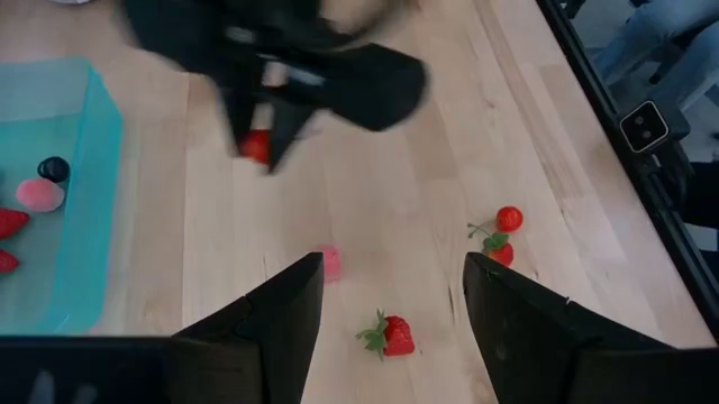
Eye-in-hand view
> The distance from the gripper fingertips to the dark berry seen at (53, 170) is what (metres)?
0.395m
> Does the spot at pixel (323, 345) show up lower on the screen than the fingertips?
yes
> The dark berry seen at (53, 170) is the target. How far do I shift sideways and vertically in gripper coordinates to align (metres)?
left by 0.311m; down by 0.031m
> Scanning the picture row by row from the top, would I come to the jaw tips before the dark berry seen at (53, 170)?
no
